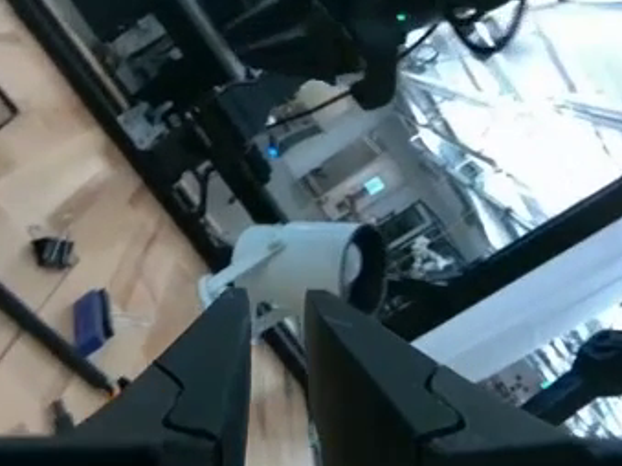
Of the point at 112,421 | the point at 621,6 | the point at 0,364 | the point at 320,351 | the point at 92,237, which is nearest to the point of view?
the point at 112,421

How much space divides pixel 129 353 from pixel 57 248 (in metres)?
0.075

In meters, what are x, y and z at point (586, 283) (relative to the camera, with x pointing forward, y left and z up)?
(3.038, -1.290, -0.235)

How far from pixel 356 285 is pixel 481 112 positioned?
2.982 m

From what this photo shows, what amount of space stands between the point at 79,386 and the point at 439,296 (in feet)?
1.662

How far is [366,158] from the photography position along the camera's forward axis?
9.838 feet

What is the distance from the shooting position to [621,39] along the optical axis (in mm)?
3028

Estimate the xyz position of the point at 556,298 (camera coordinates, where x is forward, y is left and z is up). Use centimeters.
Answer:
(305.8, -116.4, -30.9)

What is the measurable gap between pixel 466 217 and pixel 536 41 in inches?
39.08

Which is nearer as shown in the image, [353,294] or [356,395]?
[356,395]

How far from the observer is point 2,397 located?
239mm

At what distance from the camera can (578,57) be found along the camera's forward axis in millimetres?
3199

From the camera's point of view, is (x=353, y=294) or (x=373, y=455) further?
(x=353, y=294)

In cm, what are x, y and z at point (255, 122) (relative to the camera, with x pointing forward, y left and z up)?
(70.6, 6.7, 13.3)

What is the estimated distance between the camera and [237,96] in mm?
697

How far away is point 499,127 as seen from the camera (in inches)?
130.60

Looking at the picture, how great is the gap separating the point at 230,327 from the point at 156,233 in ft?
1.292

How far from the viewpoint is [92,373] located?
29.9 cm

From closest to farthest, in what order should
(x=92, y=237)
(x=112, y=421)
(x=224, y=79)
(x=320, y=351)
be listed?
(x=112, y=421), (x=320, y=351), (x=92, y=237), (x=224, y=79)

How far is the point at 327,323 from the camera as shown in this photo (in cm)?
9.1

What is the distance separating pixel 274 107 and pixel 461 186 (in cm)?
266.9

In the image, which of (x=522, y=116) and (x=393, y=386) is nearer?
(x=393, y=386)

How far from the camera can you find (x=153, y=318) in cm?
38.9
